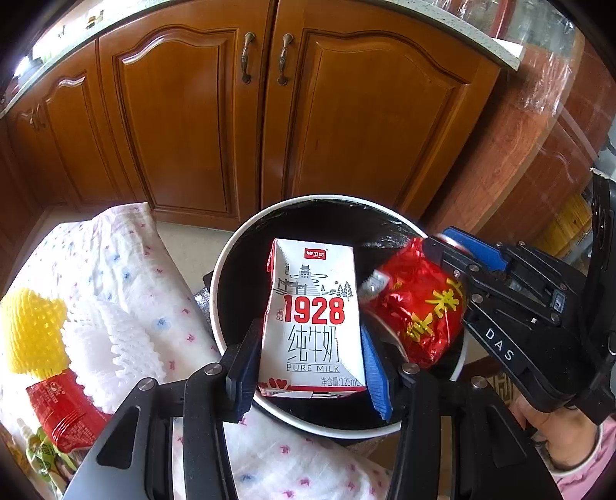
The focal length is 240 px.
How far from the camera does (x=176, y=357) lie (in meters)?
0.150

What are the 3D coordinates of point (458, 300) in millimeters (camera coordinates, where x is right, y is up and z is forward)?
(94, -26, 132)

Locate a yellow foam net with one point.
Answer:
[27,327]

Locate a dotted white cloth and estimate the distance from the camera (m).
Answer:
(127,262), 0.186 m

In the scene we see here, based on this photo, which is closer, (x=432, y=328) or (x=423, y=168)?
(x=432, y=328)

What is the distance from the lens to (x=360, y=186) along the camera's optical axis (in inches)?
20.59

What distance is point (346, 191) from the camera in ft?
1.777

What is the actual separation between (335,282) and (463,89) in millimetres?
440

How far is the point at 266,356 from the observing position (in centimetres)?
9.8

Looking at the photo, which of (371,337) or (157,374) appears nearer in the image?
(371,337)

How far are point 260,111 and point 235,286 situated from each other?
378 mm

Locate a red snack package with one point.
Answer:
(416, 307)

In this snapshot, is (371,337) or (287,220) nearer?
(371,337)

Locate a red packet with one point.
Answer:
(65,407)

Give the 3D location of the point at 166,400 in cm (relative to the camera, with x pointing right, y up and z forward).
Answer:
(-5.1, -4.9, 6.1)

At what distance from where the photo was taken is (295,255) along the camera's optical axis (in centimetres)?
12.9

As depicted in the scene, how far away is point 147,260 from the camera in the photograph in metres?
0.203

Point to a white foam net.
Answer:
[112, 342]

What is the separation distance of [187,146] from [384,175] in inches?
18.13

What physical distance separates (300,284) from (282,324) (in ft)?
0.075

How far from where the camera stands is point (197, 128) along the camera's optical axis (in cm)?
42.1

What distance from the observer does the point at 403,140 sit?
406mm
